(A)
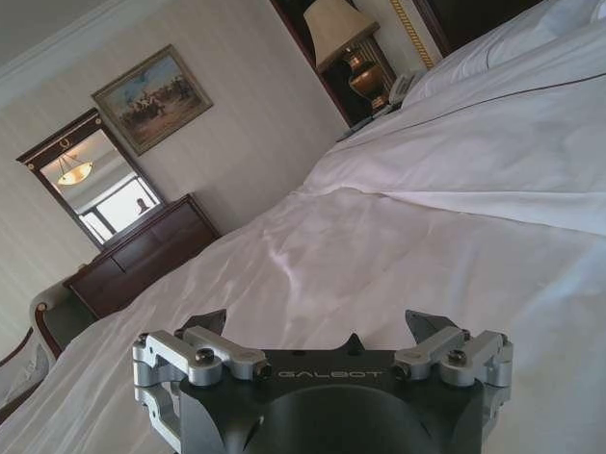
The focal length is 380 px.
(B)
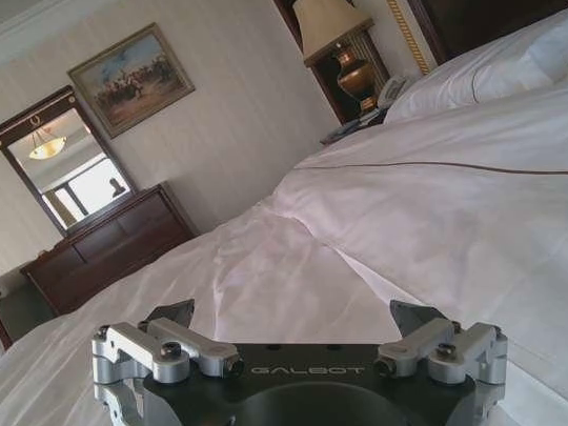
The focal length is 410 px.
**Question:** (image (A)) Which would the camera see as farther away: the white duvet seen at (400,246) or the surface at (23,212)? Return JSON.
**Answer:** {"answer": "surface at (23,212)"}

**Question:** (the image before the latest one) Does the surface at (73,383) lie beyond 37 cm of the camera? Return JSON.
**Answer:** {"answer": true}

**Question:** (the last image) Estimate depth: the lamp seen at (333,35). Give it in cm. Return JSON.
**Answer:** {"answer_cm": 209}

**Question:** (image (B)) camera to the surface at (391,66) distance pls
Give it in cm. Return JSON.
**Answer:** {"answer_cm": 234}

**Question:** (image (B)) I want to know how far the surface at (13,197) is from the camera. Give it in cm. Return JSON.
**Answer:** {"answer_cm": 316}

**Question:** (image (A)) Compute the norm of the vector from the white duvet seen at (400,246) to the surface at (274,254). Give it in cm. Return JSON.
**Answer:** {"answer_cm": 40}

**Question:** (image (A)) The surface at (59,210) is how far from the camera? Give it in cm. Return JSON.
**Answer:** {"answer_cm": 311}

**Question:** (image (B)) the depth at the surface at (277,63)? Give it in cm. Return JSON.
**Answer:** {"answer_cm": 343}

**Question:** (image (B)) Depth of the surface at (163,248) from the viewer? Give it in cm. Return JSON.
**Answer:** {"answer_cm": 298}

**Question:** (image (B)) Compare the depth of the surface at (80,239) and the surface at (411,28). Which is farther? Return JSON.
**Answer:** {"answer": "surface at (80,239)"}

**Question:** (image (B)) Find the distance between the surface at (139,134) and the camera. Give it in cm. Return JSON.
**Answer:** {"answer_cm": 330}

